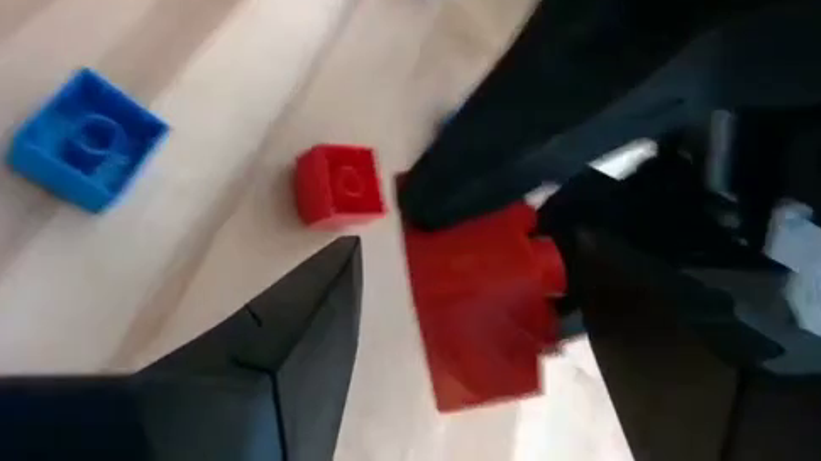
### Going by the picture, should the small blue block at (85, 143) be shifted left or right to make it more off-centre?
Left

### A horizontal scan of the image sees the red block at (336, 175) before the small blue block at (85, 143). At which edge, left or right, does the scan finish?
Left

